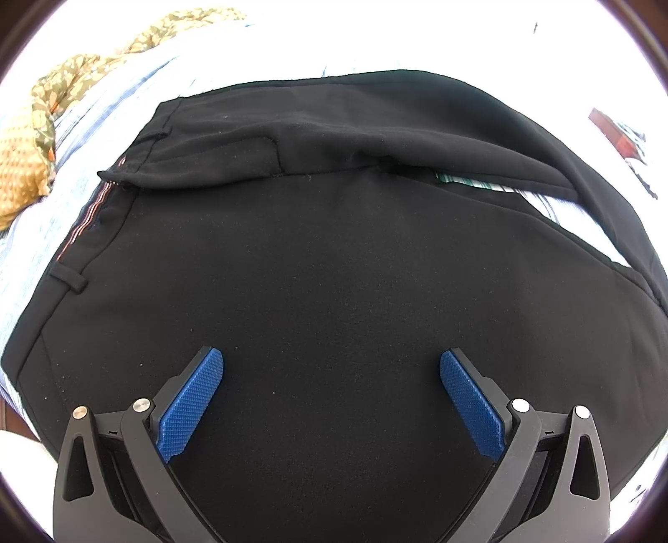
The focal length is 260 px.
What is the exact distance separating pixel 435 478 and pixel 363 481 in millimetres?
31

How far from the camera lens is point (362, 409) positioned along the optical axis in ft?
0.32

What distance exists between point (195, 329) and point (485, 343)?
140mm

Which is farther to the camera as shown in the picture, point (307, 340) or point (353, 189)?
point (353, 189)

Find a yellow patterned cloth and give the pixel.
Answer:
(25, 166)

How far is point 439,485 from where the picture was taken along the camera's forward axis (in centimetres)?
7.6

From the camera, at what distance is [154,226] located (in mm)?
142

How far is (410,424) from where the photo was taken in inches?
3.63

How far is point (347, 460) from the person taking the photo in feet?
0.28

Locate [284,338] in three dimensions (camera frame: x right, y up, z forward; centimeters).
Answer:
(-2.0, -2.7, 11.0)

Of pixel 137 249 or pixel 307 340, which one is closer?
pixel 307 340

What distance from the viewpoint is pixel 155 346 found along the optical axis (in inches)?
4.20

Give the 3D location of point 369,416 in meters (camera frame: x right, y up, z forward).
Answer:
(0.016, -0.058, 0.095)

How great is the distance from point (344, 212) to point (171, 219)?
0.11 m

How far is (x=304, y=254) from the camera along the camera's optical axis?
0.13 m

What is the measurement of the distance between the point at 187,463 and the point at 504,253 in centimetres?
20.0

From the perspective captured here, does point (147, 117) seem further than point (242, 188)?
Yes

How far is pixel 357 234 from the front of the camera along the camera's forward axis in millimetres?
131
